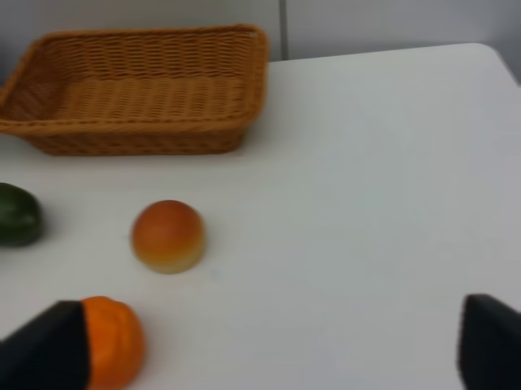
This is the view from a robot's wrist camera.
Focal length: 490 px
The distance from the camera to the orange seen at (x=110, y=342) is 34 centimetres.
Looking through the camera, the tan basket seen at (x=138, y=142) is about 54 centimetres away.
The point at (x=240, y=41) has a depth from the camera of 62 centimetres.
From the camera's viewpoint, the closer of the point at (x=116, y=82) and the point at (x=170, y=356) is the point at (x=170, y=356).
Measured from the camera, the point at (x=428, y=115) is 57 centimetres away.
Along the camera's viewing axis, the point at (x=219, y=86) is 64 centimetres out.
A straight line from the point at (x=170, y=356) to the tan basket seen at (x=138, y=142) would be 24 centimetres long.
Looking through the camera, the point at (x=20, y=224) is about 45 centimetres away.
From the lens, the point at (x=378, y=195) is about 49 centimetres away.
